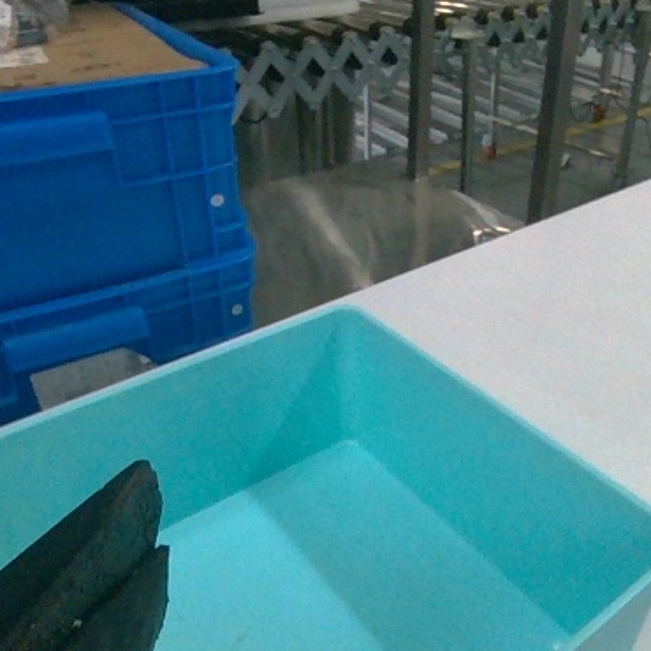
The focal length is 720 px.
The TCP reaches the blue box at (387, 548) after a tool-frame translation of 12 mm left, 244 mm down and 198 mm forward.
